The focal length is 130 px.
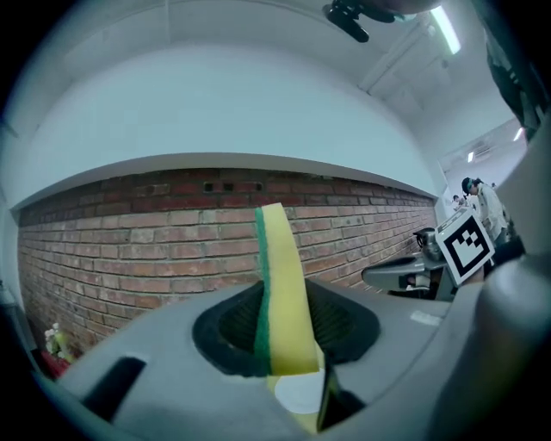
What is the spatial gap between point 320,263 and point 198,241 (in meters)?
0.485

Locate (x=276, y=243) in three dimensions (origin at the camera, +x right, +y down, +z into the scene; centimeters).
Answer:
(-0.2, 2.2, 11.8)

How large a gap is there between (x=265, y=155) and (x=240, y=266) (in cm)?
38.4

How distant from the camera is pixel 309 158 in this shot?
441mm

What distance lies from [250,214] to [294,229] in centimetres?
18.5

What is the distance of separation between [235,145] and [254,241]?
1.088ft

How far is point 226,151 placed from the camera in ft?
1.152

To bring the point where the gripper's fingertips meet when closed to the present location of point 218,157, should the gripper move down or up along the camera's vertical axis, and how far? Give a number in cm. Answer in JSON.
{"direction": "up", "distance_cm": 25.0}

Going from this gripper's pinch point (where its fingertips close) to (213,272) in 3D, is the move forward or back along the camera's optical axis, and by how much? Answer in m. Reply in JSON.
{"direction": "forward", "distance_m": 0.285}

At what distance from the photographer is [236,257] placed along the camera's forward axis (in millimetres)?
430

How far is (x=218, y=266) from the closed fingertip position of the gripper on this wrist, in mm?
379

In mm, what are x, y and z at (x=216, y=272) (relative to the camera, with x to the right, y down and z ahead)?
(-211, 182, 398)

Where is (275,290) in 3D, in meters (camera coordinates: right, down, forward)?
(-0.002, 0.056, 0.094)

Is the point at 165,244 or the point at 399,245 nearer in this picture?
the point at 165,244

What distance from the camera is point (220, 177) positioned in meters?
0.467

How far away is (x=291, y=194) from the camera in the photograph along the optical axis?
548mm

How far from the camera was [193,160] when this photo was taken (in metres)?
0.357

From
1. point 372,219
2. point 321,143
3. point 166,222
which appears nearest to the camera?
point 166,222

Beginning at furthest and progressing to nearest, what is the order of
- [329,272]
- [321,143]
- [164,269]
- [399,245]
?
1. [399,245]
2. [329,272]
3. [321,143]
4. [164,269]

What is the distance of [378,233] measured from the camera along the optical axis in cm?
69.2

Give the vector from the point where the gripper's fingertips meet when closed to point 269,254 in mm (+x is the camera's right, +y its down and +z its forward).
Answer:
(-16, -22, 1)

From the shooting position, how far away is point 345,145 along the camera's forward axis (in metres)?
0.538

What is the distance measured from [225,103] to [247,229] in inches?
19.75

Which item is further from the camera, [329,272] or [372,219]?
[372,219]

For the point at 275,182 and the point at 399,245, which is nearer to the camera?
the point at 275,182

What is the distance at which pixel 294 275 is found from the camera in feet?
0.321

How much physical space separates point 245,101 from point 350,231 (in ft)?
2.529
